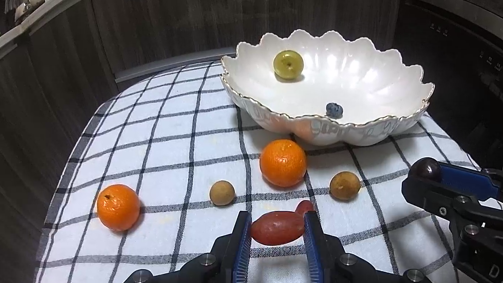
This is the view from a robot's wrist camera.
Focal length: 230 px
Q: In a top-to-bottom list of what's in the photo, would the red oblong fruit at [276, 227] be placed ahead of the small orange at [282, 160]?
A: no
Q: Suppose the small orange at [282, 160] were placed in the red oblong fruit at [276, 227]'s spot. Would it appear larger in the camera image than it does now?
A: yes
Q: Using a heat-style depth colormap where near is light and far is dark, would the small orange at [282, 160] or the red oblong fruit at [276, 227] be the darker patch? Answer the red oblong fruit at [276, 227] or the small orange at [282, 160].
A: the small orange
Q: Suppose the picture is drawn on a screen starting at its bottom row. Which shows up first, the small orange at [282, 160] or the red oblong fruit at [276, 227]?
A: the red oblong fruit
